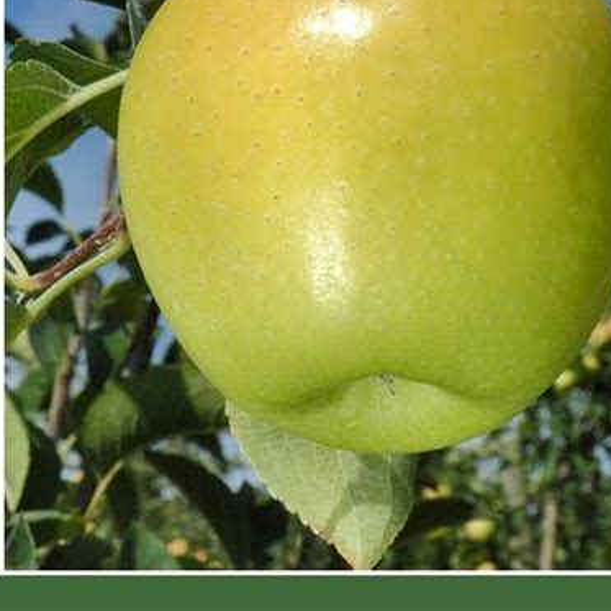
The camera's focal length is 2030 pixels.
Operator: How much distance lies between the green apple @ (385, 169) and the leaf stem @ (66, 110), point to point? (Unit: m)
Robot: Looks like 0.074 m.
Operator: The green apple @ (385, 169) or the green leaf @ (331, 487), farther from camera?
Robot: Farther: the green leaf
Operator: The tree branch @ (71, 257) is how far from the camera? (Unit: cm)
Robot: 33.1 cm from the camera.
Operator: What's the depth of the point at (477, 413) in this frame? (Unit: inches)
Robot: Roughly 11.7 in from the viewpoint.
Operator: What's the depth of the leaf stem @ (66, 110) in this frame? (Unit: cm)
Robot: Its depth is about 33.0 cm.
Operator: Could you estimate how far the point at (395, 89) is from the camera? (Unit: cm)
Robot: About 27.7 cm.
